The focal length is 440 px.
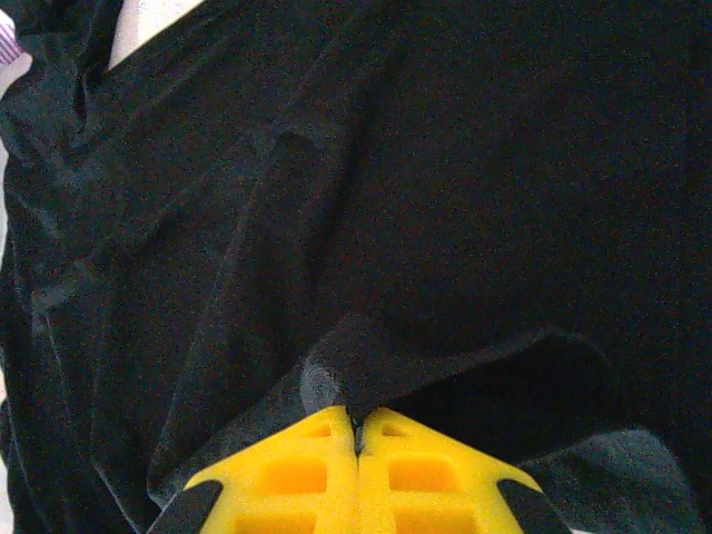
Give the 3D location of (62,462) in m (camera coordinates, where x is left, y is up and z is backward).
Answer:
(0.242, -0.163, -0.363)

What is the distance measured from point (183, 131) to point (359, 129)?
0.540 ft

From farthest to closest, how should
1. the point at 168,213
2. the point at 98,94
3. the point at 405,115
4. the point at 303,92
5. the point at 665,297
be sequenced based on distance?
the point at 98,94 → the point at 168,213 → the point at 303,92 → the point at 405,115 → the point at 665,297

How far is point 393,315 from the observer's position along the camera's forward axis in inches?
8.64

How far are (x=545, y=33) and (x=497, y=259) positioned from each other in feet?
0.354

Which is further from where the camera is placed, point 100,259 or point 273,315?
point 100,259

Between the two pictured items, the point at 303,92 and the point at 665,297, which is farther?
the point at 303,92

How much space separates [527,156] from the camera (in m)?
0.201

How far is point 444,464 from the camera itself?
0.069 meters

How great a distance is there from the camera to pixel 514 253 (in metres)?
0.196

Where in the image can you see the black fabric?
[334,373]

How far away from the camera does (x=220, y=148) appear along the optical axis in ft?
1.026

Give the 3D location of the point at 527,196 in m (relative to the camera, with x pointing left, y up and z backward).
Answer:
(-0.080, 0.033, -0.198)

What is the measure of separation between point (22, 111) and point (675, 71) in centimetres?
57.0

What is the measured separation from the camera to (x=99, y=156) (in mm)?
381

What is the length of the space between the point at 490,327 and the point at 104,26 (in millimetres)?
447

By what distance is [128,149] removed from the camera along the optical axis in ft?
1.185

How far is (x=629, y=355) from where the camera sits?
17.1 centimetres
